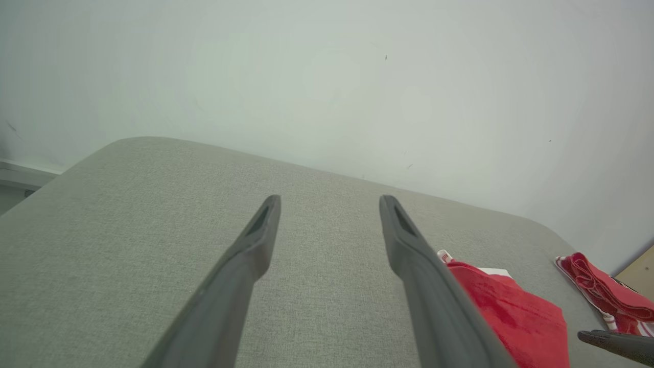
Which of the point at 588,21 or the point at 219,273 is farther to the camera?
the point at 588,21

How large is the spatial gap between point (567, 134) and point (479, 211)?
15.93 inches

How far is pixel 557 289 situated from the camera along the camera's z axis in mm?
390

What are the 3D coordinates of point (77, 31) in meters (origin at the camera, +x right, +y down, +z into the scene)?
(-0.522, -0.306, 0.484)

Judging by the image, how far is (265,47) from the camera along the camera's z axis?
527 mm

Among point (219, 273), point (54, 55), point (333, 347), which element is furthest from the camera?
point (54, 55)

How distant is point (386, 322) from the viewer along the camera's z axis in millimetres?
255

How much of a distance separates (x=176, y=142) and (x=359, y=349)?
0.45m

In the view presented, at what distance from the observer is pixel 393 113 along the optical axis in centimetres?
62.1

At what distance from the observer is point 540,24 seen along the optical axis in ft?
1.77

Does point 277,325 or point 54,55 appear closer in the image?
point 277,325

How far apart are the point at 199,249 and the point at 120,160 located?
233 millimetres

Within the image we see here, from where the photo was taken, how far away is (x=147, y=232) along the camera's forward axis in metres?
0.27

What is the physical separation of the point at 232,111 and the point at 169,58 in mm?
168

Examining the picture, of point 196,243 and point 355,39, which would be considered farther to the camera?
point 355,39

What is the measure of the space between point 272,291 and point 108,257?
16.3cm

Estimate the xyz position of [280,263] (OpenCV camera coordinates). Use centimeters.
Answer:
(-5.1, 9.7, 27.6)

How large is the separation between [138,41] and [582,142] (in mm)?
1187

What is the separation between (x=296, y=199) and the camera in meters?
0.38

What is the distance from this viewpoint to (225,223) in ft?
0.99

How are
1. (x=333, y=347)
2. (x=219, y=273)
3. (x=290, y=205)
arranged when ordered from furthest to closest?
(x=290, y=205) → (x=333, y=347) → (x=219, y=273)

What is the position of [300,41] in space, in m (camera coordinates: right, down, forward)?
(-0.055, -0.290, 0.526)

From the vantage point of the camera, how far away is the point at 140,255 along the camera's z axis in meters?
0.24
